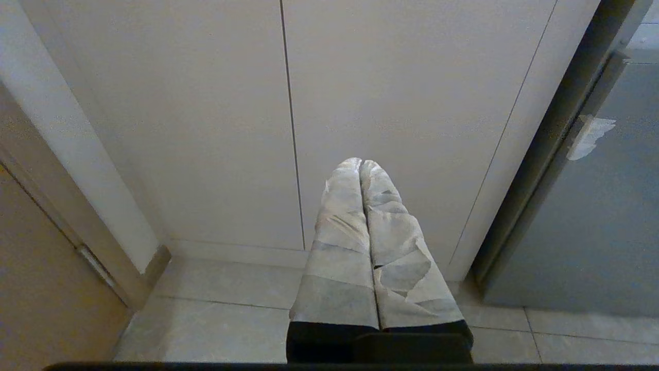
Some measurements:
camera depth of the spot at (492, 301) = 43.0 inches
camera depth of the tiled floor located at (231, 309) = 43.9 inches
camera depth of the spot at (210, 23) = 25.4 inches
